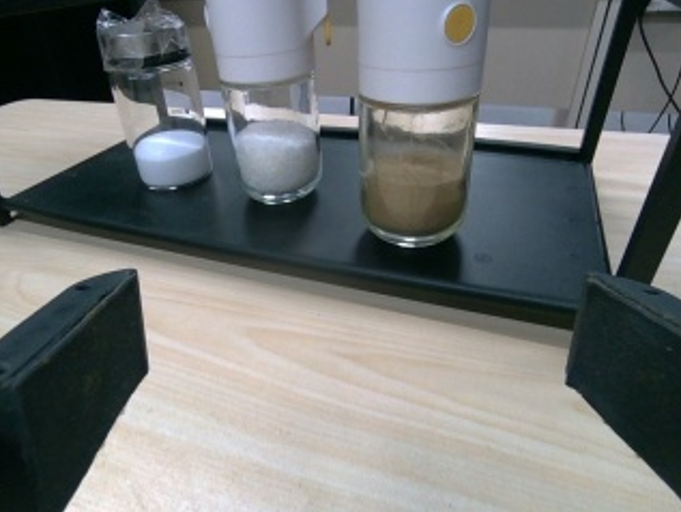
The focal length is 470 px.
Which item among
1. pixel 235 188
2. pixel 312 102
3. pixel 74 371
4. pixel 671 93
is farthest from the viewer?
pixel 671 93

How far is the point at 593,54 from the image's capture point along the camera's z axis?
139.7 centimetres

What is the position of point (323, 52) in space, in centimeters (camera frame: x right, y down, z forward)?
(-6.2, -70.7, 162.2)

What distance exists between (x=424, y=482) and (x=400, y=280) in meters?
0.098

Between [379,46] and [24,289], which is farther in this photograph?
[24,289]

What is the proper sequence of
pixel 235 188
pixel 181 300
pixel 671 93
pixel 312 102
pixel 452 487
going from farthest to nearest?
pixel 671 93 → pixel 235 188 → pixel 312 102 → pixel 181 300 → pixel 452 487

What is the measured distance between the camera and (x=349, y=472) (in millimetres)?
166

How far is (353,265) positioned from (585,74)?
149.1cm

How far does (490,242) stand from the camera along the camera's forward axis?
27.1 centimetres

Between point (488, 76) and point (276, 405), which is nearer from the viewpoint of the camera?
point (276, 405)

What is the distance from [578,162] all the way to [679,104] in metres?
1.360

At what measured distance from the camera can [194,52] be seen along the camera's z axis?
5.623 feet

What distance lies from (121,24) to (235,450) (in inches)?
10.53

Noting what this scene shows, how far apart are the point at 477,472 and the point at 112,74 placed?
0.308m

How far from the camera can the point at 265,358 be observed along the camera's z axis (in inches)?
8.36

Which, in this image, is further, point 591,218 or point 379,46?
point 591,218

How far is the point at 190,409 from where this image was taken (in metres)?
0.188

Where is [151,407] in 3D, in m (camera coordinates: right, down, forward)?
(-0.079, 0.063, 0.190)

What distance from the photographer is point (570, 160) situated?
360 millimetres

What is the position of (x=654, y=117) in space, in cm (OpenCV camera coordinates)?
(93.5, -41.5, 145.1)

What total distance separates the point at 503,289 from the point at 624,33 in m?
0.209

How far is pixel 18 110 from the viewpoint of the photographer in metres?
0.576

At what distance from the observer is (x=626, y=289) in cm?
8.4
